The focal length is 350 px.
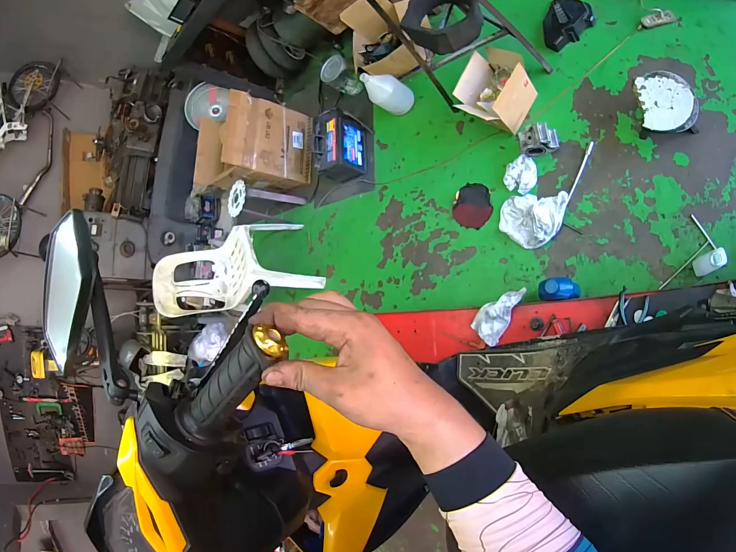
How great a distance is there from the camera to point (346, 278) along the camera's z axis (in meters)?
1.703

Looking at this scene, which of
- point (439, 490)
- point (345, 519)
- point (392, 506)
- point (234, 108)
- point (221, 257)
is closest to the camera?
point (439, 490)

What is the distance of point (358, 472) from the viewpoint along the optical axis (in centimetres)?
56.3

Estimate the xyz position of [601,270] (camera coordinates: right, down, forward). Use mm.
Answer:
(730, -16, 918)

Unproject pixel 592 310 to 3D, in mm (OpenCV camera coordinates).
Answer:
(634, 100, 840)

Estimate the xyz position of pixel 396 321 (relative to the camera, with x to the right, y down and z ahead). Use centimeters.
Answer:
(10.7, 16.6, 128.1)

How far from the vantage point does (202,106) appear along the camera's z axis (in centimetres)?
201.4

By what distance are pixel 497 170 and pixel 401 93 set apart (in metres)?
0.555

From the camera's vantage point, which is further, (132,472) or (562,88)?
(562,88)

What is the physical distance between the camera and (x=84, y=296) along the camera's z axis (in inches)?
7.97

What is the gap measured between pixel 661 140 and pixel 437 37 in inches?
31.65

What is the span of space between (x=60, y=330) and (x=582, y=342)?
0.785 metres

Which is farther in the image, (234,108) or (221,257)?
(221,257)

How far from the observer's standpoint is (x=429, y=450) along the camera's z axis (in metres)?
0.230

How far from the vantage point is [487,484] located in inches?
8.39

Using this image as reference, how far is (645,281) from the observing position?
31.98 inches

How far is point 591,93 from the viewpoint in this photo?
899mm

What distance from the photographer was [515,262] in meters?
1.134

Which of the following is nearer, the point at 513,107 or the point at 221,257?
the point at 513,107

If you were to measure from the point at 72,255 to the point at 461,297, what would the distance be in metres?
1.225

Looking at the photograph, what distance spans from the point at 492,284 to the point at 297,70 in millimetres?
1902

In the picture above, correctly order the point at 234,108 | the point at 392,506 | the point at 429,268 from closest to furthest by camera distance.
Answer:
the point at 392,506 → the point at 429,268 → the point at 234,108

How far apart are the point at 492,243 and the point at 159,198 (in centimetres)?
207.4
